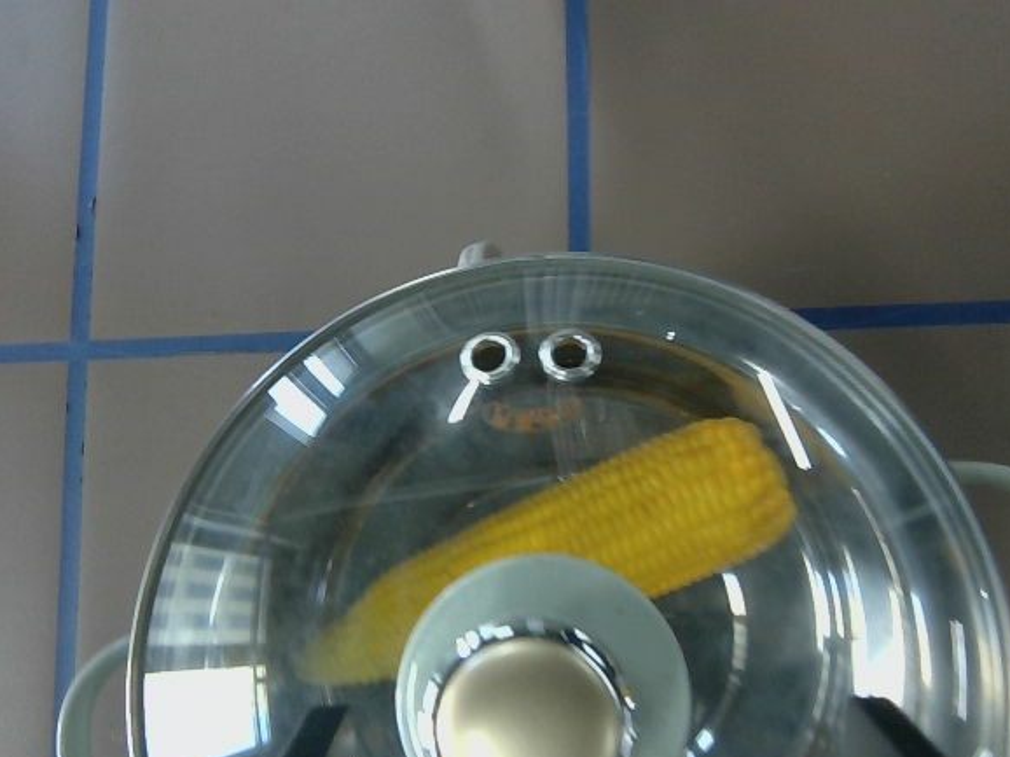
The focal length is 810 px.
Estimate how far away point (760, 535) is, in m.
0.258
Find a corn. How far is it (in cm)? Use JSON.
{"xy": [687, 506], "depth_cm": 25.8}
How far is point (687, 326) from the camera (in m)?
0.237
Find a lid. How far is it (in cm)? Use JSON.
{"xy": [418, 467], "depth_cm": 29.5}
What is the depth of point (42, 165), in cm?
40.3
